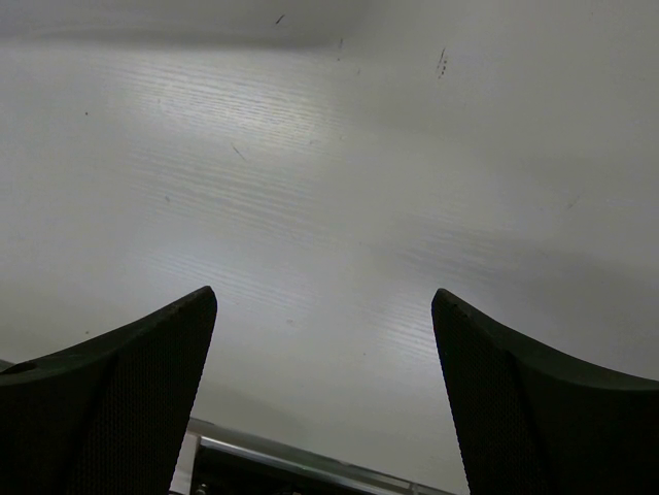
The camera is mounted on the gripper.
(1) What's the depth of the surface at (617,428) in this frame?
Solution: Roughly 52 millimetres.
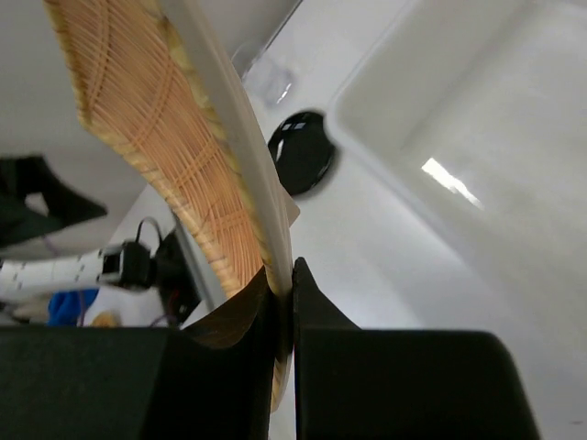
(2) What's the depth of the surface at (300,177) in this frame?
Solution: Roughly 583 millimetres.
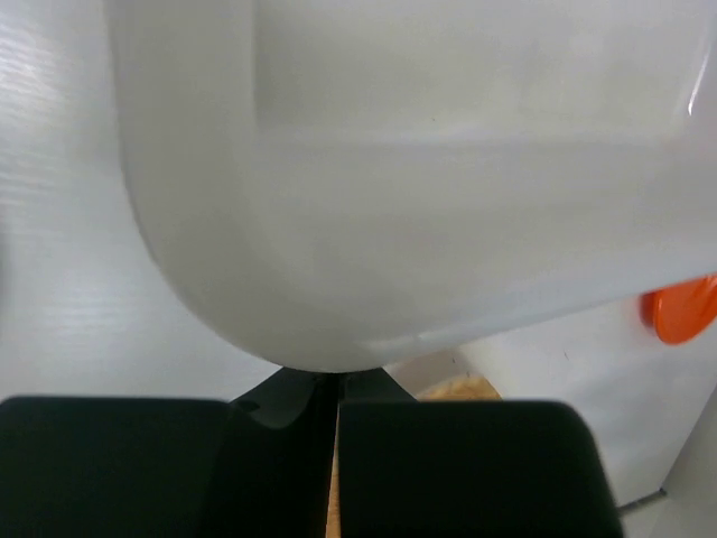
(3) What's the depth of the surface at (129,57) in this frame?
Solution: Roughly 154 millimetres.
